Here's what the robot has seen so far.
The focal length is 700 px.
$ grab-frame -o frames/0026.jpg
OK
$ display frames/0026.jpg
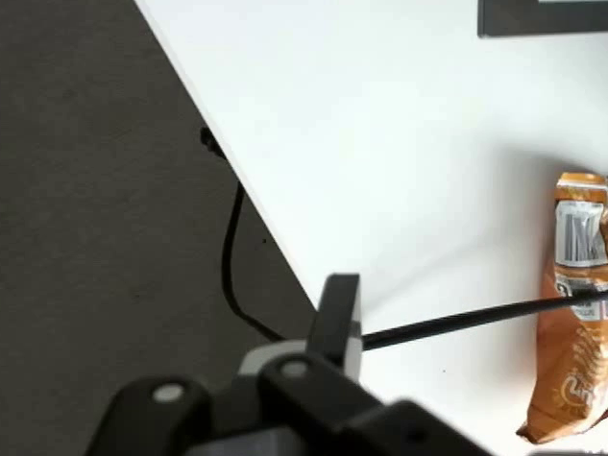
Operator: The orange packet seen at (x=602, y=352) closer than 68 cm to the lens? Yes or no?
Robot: yes
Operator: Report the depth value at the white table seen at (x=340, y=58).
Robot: 29.2 cm
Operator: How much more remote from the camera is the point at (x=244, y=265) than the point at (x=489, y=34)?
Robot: 91.4 cm
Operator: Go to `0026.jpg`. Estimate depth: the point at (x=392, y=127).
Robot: 30.7 cm
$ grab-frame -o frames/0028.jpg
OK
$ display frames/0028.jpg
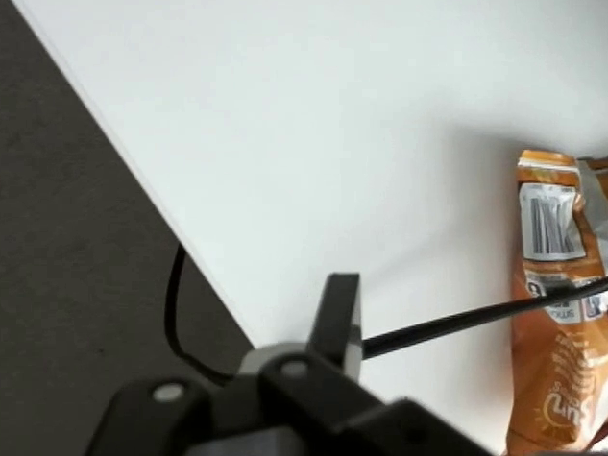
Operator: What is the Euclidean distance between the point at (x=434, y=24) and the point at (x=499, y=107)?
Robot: 4.5 cm
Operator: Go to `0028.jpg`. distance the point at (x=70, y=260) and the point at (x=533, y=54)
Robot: 86.3 cm
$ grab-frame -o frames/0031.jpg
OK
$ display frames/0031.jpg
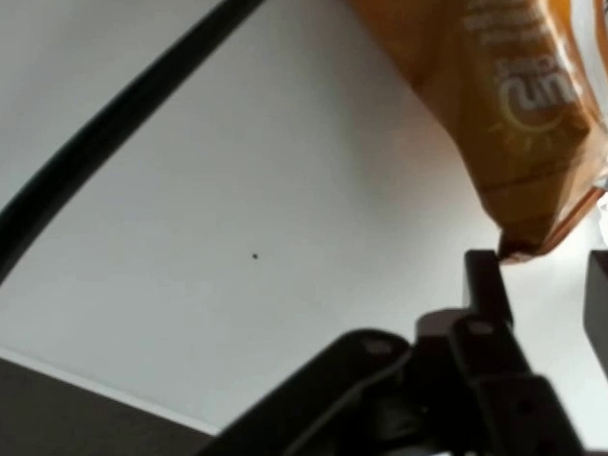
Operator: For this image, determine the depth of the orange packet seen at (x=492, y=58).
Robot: 14.2 cm
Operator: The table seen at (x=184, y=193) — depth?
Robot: 16.2 cm
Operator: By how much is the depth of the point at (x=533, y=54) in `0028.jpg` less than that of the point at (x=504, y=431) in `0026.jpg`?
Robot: 10.3 cm
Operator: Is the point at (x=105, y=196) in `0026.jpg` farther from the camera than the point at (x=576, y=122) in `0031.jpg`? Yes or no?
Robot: yes
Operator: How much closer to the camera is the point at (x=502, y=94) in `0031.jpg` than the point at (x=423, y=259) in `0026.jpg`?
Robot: 19.0 cm
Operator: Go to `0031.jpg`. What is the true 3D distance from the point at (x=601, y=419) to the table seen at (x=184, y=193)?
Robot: 15.3 cm
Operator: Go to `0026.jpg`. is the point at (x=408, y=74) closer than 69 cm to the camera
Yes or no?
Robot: yes
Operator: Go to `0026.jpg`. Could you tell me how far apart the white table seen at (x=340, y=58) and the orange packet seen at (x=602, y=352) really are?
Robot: 17.9 cm
